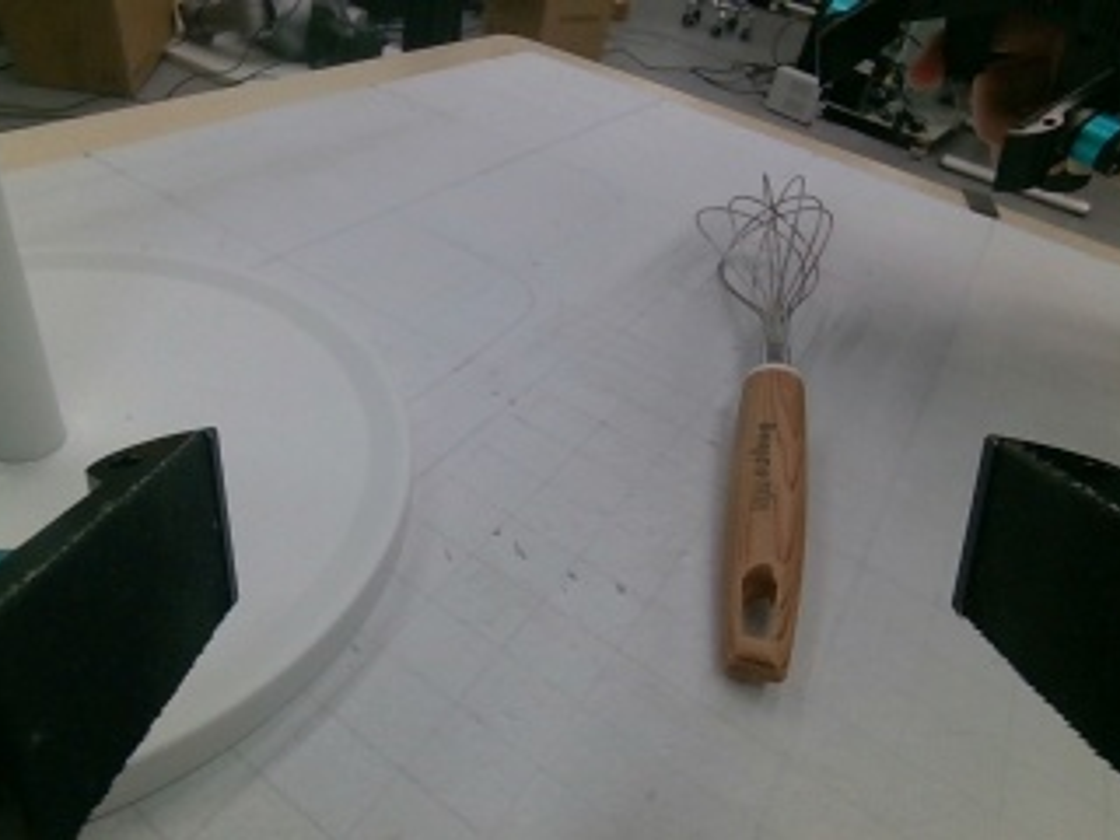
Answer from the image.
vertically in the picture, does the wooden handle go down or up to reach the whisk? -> Up
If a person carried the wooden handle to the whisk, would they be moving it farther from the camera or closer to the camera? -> Farther
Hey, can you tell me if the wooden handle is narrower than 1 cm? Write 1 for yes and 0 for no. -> 0
